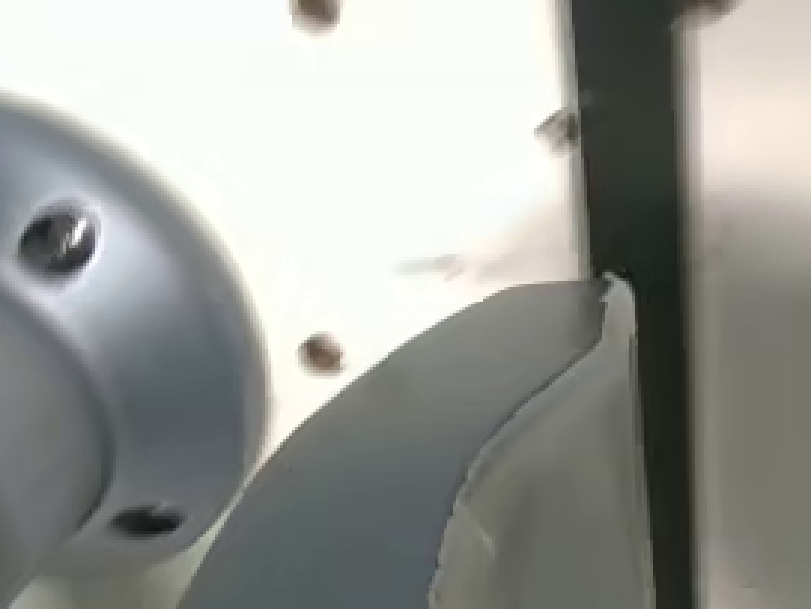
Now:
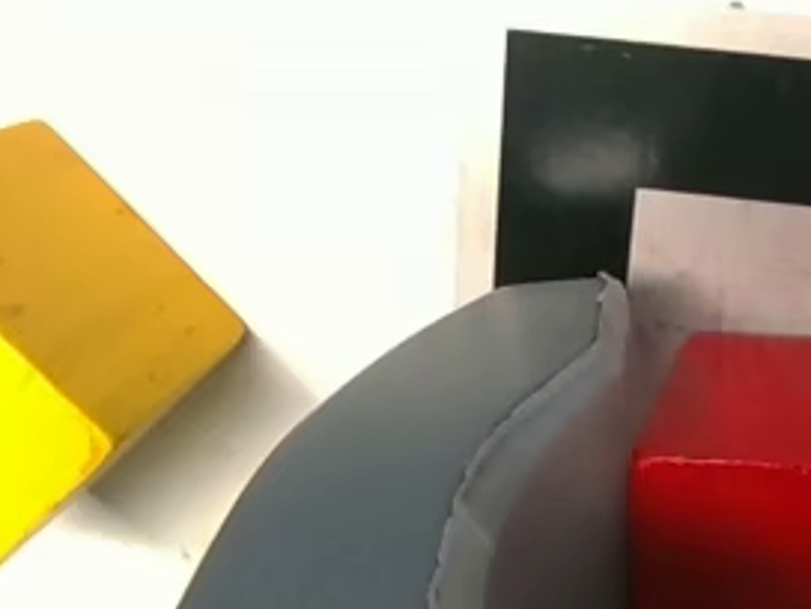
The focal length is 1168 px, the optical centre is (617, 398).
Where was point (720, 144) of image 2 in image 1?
out of view
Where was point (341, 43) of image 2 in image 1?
out of view
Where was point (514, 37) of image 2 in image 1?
out of view
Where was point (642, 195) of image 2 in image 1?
out of view
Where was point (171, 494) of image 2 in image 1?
out of view
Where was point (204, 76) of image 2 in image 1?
out of view
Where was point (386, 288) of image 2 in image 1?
out of view
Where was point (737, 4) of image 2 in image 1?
out of view
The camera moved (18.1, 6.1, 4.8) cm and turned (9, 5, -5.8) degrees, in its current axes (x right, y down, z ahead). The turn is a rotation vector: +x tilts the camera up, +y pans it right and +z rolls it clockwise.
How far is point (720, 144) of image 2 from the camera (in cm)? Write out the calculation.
In image 1: out of view, so can't triangulate
Depth: about 14.8 cm
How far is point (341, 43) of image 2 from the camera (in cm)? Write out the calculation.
In image 1: out of view, so can't triangulate
Depth: about 14.8 cm
